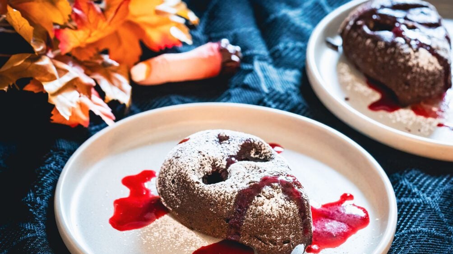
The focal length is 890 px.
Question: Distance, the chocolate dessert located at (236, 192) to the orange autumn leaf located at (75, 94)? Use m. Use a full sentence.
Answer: A string stretched from the chocolate dessert located at (236, 192) to the orange autumn leaf located at (75, 94) would measure 0.142m.

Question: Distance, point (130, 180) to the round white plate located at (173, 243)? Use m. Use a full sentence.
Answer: A string stretched from point (130, 180) to the round white plate located at (173, 243) would measure 0.066m.

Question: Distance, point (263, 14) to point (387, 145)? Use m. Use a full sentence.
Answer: A string stretched from point (263, 14) to point (387, 145) would measure 0.206m.

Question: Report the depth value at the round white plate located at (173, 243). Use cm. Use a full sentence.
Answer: In this image, the depth of the round white plate located at (173, 243) is roughly 51.7cm.

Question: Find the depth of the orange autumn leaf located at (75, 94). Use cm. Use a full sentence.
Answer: The orange autumn leaf located at (75, 94) lies at roughly 57.5cm from the camera.

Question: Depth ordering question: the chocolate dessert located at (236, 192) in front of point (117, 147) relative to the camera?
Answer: yes

